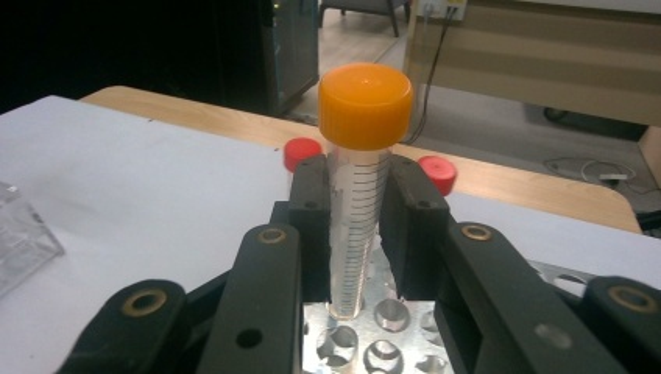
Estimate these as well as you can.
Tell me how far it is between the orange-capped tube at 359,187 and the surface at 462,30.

Roughly 1418 millimetres in a straight line.

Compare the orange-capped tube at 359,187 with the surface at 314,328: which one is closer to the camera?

The orange-capped tube at 359,187 is in front.

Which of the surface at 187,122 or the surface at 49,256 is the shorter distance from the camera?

Pretty sure it's the surface at 49,256.

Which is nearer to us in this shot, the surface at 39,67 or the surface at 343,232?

The surface at 343,232 is in front.

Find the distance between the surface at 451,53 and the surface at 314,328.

It's about 1401 millimetres.

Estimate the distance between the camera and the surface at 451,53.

1336 millimetres from the camera.

